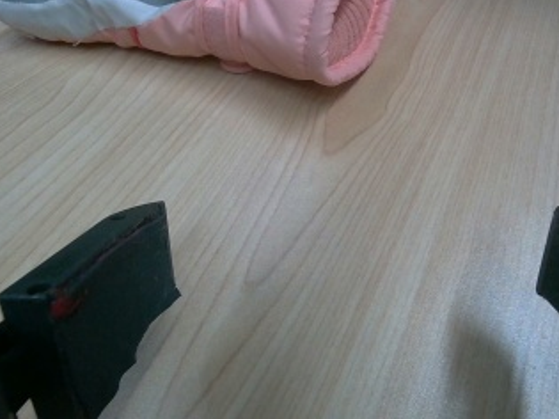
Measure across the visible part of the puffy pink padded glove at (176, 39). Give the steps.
Real size ≈ 16.8 cm
Edge pixels: (47, 39), (380, 39)
Apparent size = 380 - 47 = 333 px
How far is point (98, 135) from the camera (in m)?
0.158
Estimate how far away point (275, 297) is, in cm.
11.6
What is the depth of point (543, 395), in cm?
9.8
